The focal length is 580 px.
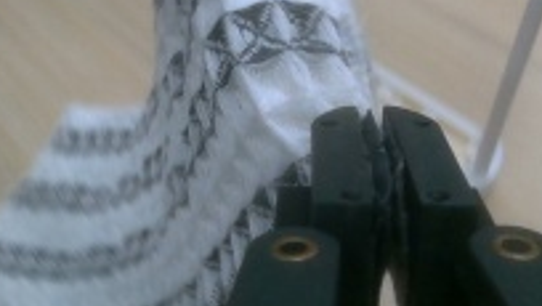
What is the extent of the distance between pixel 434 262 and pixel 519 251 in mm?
11

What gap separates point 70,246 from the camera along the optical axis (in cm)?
28.6

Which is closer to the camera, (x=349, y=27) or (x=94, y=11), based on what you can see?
(x=349, y=27)

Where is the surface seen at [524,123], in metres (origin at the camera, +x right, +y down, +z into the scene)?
(0.148, -0.017, 0.325)

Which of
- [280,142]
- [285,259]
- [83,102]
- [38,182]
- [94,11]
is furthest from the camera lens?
[94,11]

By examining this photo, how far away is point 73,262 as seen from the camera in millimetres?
280

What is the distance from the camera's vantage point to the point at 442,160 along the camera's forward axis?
0.264 ft

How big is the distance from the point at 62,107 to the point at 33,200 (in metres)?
0.067

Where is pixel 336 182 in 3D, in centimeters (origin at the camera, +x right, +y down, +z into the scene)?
(0.9, 0.4, 7.5)

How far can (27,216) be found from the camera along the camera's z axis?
0.298 meters

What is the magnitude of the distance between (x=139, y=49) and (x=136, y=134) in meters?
0.076

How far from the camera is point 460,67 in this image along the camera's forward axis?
14.08 inches

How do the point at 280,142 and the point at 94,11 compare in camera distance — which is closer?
the point at 280,142

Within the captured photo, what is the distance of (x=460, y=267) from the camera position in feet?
0.225

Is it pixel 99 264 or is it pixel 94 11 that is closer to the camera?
pixel 99 264

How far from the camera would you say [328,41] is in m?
0.108

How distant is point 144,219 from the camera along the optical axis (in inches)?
11.56

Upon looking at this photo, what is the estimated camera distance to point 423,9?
15.71 inches

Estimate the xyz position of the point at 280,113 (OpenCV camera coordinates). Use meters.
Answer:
(0.002, -0.007, 0.099)

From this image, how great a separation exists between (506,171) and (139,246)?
0.193m

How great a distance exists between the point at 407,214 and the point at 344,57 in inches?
1.58

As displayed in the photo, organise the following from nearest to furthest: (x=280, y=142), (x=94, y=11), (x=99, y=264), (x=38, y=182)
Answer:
(x=280, y=142), (x=99, y=264), (x=38, y=182), (x=94, y=11)
